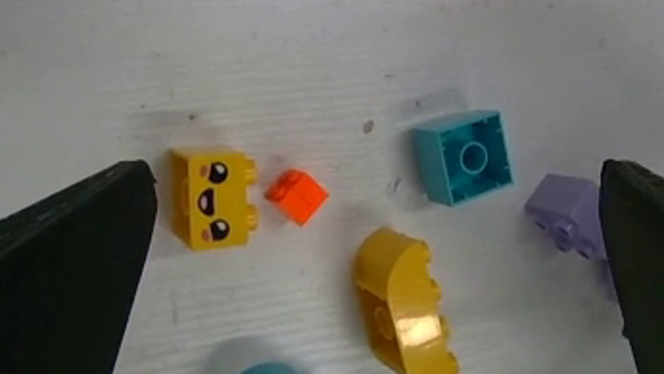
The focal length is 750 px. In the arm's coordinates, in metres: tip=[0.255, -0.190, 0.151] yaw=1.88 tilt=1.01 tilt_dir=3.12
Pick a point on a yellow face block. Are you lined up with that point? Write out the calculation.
Yellow face block: at (213, 217)
Where the gripper would land if lowered straight down: (228, 156)
Offset right in the image: about -0.004 m
Offset up in the image: about -0.021 m
Image right, in the arm's axes = (cos(yaw), sin(yaw)) = (cos(1.88), sin(1.88)) = (-0.304, 0.953)
Image up, in the arm's axes = (-sin(yaw), cos(yaw)) = (-0.953, -0.304)
Move = offset right * image right + offset up * image up = -0.004 * (-0.304, 0.953) + (-0.021) * (-0.953, -0.304) = (0.021, 0.003) m
Target = tip + move = (0.255, -0.190) + (0.021, 0.003) = (0.276, -0.187) m
Distance to move = sqrt(0.021^2 + 0.003^2) = 0.021 m
Lined up (within 0.02 m)? 0.021 >= 0.02, so no
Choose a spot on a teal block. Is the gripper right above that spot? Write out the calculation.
Teal block: at (461, 146)
Where the gripper would land if lowered straight down: (228, 156)
Offset right in the image: about 0.096 m
Offset up in the image: about 0.001 m
Image right, in the arm's axes = (cos(yaw), sin(yaw)) = (cos(1.88), sin(1.88)) = (-0.304, 0.953)
Image up, in the arm's axes = (-sin(yaw), cos(yaw)) = (-0.953, -0.304)
Move = offset right * image right + offset up * image up = 0.096 * (-0.304, 0.953) + 0.001 * (-0.953, -0.304) = (-0.030, 0.091) m
Target = tip + move = (0.255, -0.190) + (-0.030, 0.091) = (0.225, -0.099) m
Distance to move = sqrt((-0.030)^2 + 0.091^2) = 0.096 m
Lined up (within 0.02 m)? 0.096 >= 0.02, so no
